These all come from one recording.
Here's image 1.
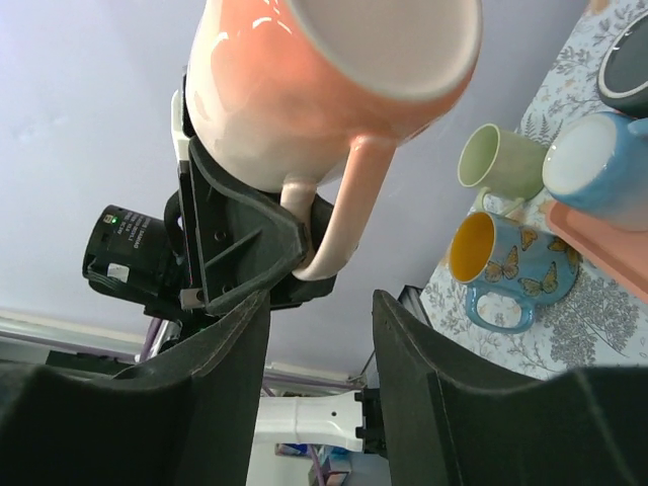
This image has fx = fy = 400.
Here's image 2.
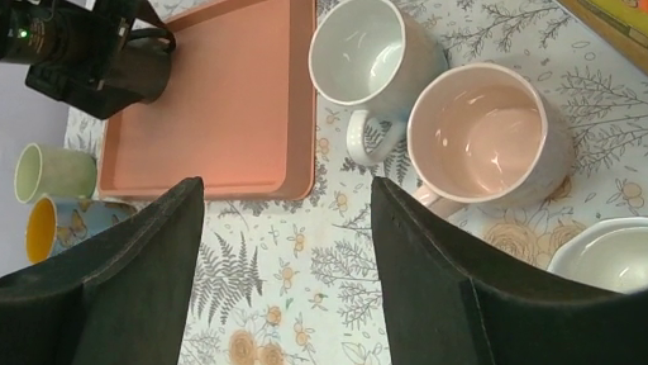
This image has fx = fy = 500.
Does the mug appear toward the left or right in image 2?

right

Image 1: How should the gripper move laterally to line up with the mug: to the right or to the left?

right

